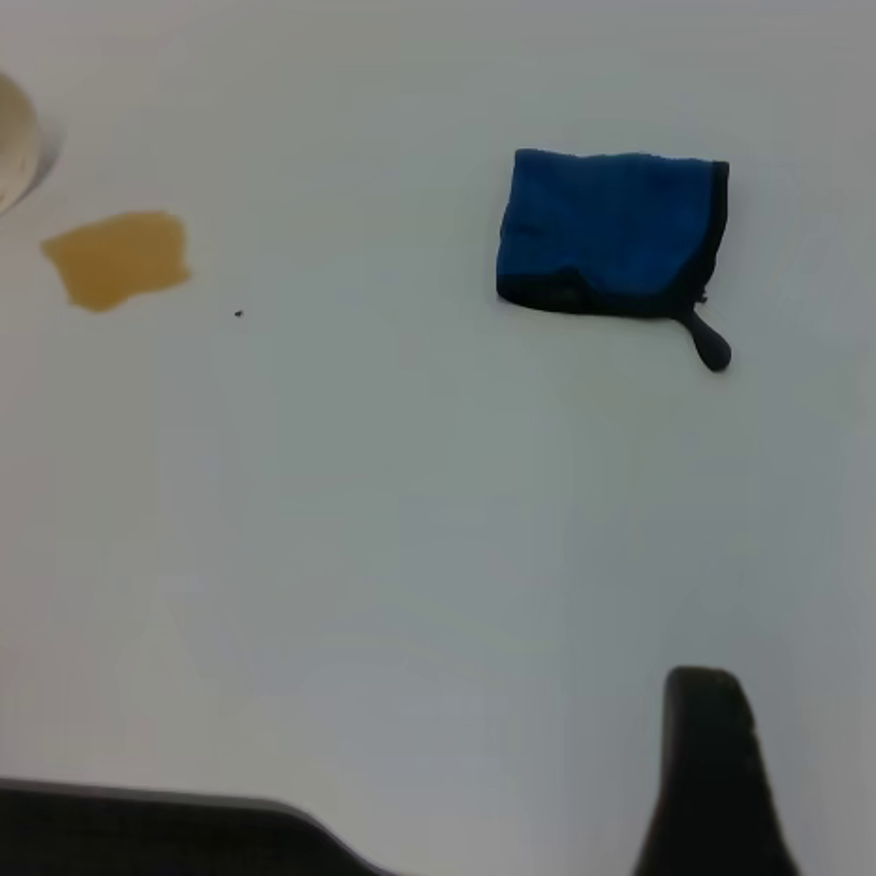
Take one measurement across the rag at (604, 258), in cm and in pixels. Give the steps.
Real span ≈ 11.3 cm
Opposite edges: (499, 254), (715, 264)
Span in pixels = √((715 - 499)² + (264 - 254)²) = 216 px
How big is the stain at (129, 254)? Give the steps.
Real span ≈ 6.9 cm
Opposite edges: (60, 280), (185, 235)
Span in pixels = √((185 - 60)² + (280 - 235)²) = 133 px
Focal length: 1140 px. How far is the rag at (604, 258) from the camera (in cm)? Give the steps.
Distance from the camera = focal length × real span / span in pixels = 1140 × 11.3 / 216 = 59.6 cm
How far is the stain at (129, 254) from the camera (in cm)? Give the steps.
Distance from the camera = focal length × real span / span in pixels = 1140 × 6.9 / 133 = 59.1 cm
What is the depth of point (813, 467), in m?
0.544
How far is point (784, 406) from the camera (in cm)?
56.2
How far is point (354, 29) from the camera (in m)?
0.711
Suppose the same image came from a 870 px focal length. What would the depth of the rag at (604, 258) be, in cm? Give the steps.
Distance from the camera = focal length × real span / span in pixels = 870 × 11.3 / 216 = 45.5 cm
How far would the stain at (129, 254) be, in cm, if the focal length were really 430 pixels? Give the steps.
Distance from the camera = focal length × real span / span in pixels = 430 × 6.9 / 133 = 22.3 cm
